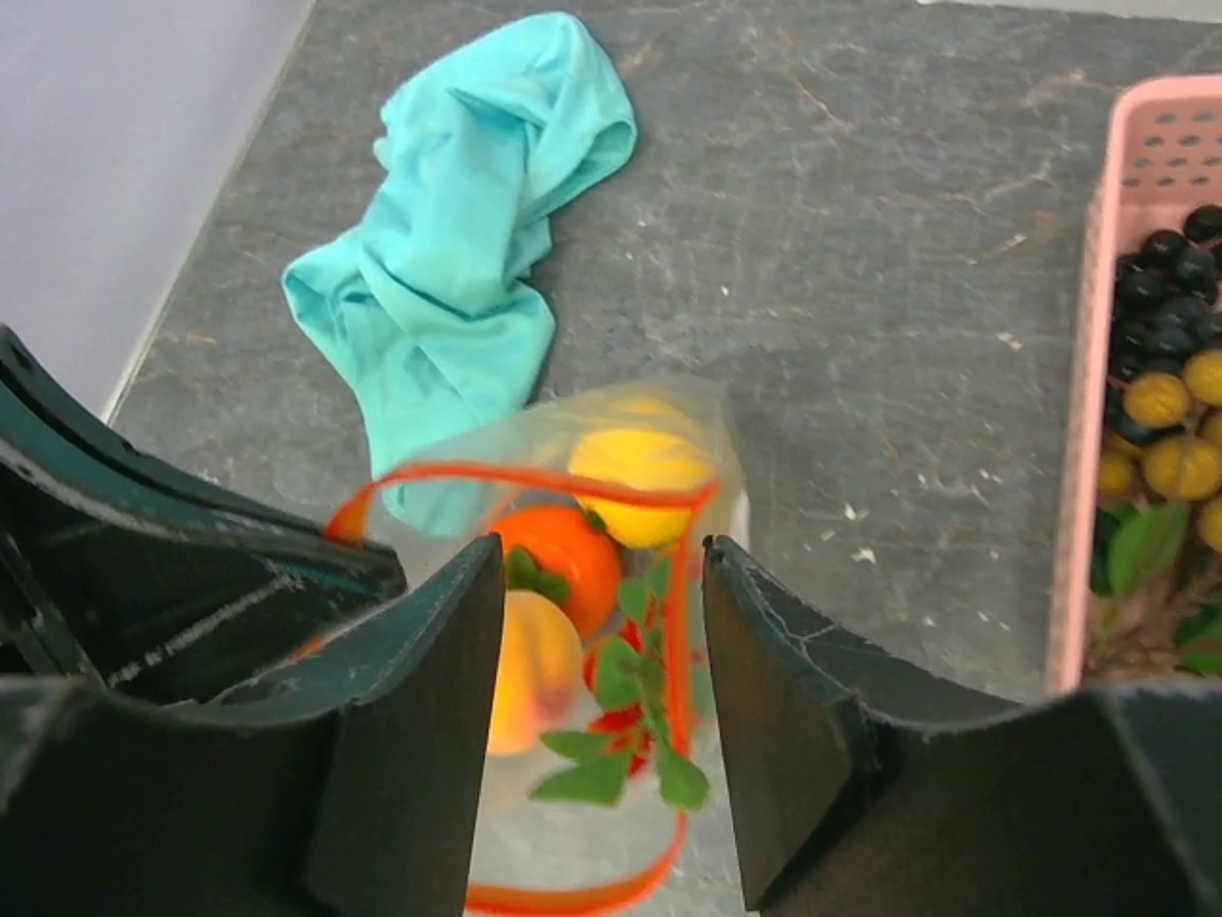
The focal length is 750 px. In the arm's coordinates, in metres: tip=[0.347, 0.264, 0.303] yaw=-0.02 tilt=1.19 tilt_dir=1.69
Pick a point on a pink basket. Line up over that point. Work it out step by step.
Pink basket: at (1165, 134)
Going straight down, the gripper lands at: (776, 626)
Error right in the picture ≈ 0.204 m
Error up in the picture ≈ 0.220 m
Picture right, in the arm's axes = (cos(yaw), sin(yaw)) = (cos(-0.02), sin(-0.02)) = (1.000, -0.020)
Picture up, in the arm's axes = (-sin(yaw), cos(yaw)) = (0.020, 1.000)
Move = error right * picture right + error up * picture up = 0.204 * (1.000, -0.020) + 0.220 * (0.020, 1.000) = (0.208, 0.216) m
Goal = tip + move = (0.347, 0.264) + (0.208, 0.216) = (0.555, 0.480) m
Length of the move = sqrt(0.208^2 + 0.216^2) = 0.300 m
Already lined up (within 0.02 m)? 0.300 >= 0.02, so no
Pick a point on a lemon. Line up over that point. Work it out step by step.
Lemon: at (1180, 469)
Going straight down, the gripper lands at: (776, 626)
Error right in the picture ≈ 0.177 m
Error up in the picture ≈ 0.055 m
Picture right, in the arm's axes = (cos(yaw), sin(yaw)) = (cos(-0.02), sin(-0.02)) = (1.000, -0.020)
Picture up, in the arm's axes = (-sin(yaw), cos(yaw)) = (0.020, 1.000)
Move = error right * picture right + error up * picture up = 0.177 * (1.000, -0.020) + 0.055 * (0.020, 1.000) = (0.178, 0.051) m
Goal = tip + move = (0.347, 0.264) + (0.178, 0.051) = (0.525, 0.315) m
Length of the move = sqrt(0.178^2 + 0.051^2) = 0.185 m
Already lined up (within 0.02 m)? 0.185 >= 0.02, so no
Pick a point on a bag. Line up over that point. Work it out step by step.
Bag: at (604, 543)
Going straight down, the gripper lands at: (776, 626)
Error right in the picture ≈ -0.084 m
Error up in the picture ≈ 0.043 m
Picture right, in the arm's axes = (cos(yaw), sin(yaw)) = (cos(-0.02), sin(-0.02)) = (1.000, -0.020)
Picture up, in the arm's axes = (-sin(yaw), cos(yaw)) = (0.020, 1.000)
Move = error right * picture right + error up * picture up = -0.084 * (1.000, -0.020) + 0.043 * (0.020, 1.000) = (-0.083, 0.045) m
Goal = tip + move = (0.347, 0.264) + (-0.083, 0.045) = (0.264, 0.309) m
Length of the move = sqrt((-0.083)^2 + 0.045^2) = 0.094 m
Already lined up (within 0.02 m)? 0.094 >= 0.02, so no
